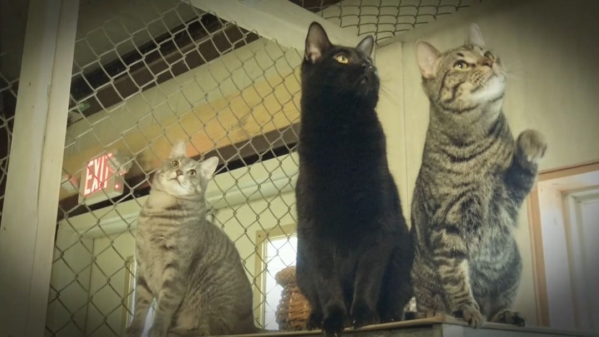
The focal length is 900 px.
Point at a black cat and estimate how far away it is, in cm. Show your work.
Position in the image: (346, 195)
Edge pixels: (315, 22), (358, 327)
Apparent span = √((358 − 315)² + (327 − 22)²) = 308 px
Actual span ≈ 48.0 cm
Depth = focal length × actual span / apparent span = 900 × 48.0 / 308 = 140.3 cm
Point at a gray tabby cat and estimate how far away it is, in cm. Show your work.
Position in the image: (469, 187)
Edge pixels: (471, 27), (471, 324)
Apparent span = 324 − 27 = 297 px
Actual span ≈ 46.0 cm
Depth = focal length × actual span / apparent span = 900 × 46.0 / 297 = 139.4 cm
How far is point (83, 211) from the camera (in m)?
1.404
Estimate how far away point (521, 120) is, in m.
1.409
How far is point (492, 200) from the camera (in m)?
1.384
